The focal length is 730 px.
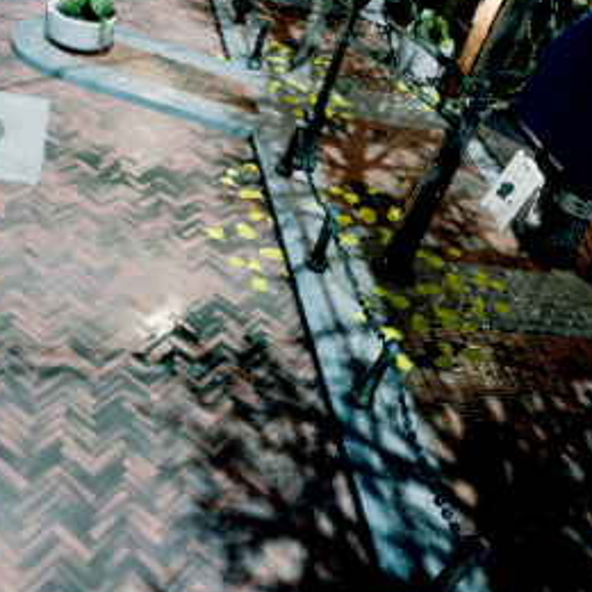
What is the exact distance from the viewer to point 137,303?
757cm

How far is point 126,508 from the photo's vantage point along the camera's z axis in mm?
5897

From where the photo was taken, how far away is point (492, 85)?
7.24m

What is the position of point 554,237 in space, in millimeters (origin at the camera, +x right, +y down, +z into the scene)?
(3619, -859, 10152)

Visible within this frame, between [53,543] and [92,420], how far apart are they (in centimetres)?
113

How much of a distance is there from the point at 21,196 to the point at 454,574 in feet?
19.6

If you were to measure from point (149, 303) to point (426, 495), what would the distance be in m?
3.31

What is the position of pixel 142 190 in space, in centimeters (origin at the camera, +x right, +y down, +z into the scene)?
(-193, -137, 906)

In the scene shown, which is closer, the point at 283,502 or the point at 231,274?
the point at 283,502

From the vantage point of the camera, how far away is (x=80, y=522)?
5.71 metres

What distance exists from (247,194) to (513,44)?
4069mm

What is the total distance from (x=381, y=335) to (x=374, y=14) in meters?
12.2

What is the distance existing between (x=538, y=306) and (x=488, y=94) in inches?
131

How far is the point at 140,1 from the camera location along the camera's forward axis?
1363 centimetres

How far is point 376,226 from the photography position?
977 cm

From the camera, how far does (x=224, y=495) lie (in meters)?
6.25

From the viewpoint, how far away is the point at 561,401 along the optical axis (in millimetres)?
8261

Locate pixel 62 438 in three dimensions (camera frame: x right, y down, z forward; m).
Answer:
(-1.92, 1.14, 6.17)

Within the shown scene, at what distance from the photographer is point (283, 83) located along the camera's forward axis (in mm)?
12363
